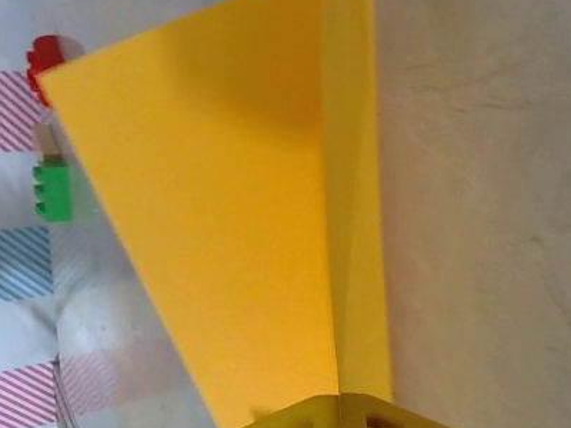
Prompt: Please report the distance between the lens and pixel <299, 86>.
Response: ~0.108 meters

Prompt: Depth reading at pixel <431, 47>?
Response: ~0.115 meters

Prompt: Please report the distance between the lens and pixel <371, 373>.
Response: ~0.123 meters

Prompt: What's nearer the camera in this picture, pixel <490, 32> or pixel <53, 169>?
Response: pixel <490, 32>

Prompt: Between pixel <463, 310> and pixel <371, 373>, how far is it?
Response: ~0.025 meters

Prompt: Determine the distance from pixel <490, 32> to pixel <431, 47>.
Response: ~0.015 meters

